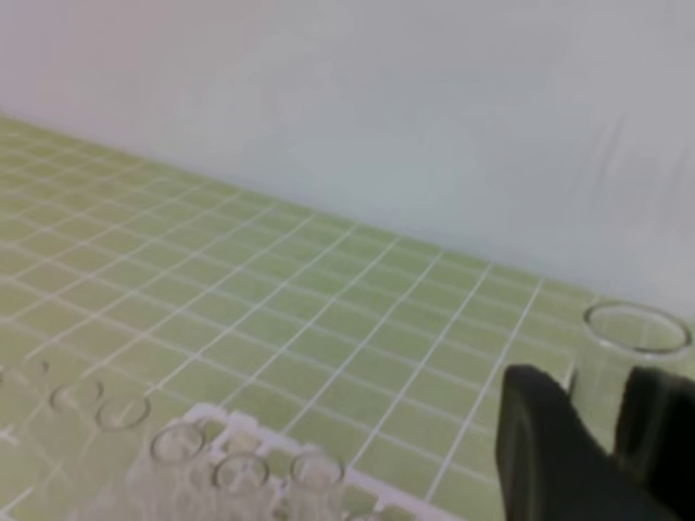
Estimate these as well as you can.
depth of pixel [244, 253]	58.6 cm
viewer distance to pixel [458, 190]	59.5 cm
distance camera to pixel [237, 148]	70.1 cm
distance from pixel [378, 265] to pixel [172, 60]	31.9 cm
